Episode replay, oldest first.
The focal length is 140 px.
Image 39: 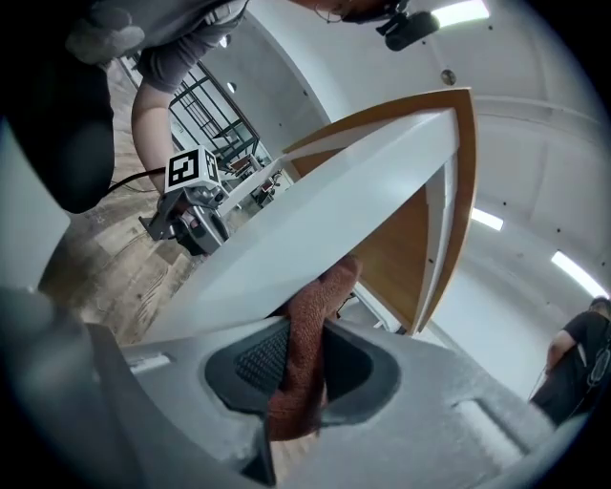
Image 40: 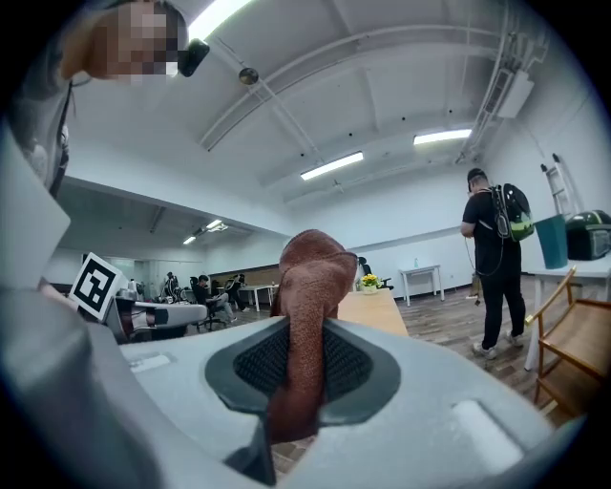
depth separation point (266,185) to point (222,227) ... 99.7 cm
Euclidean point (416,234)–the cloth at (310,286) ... 368.8 cm
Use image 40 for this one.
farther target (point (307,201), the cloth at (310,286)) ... Point (307,201)
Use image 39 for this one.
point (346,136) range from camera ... 21.8 cm
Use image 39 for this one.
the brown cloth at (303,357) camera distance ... 8.5 cm
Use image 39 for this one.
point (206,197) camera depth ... 21.0 cm
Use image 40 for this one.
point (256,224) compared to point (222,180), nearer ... Point (222,180)
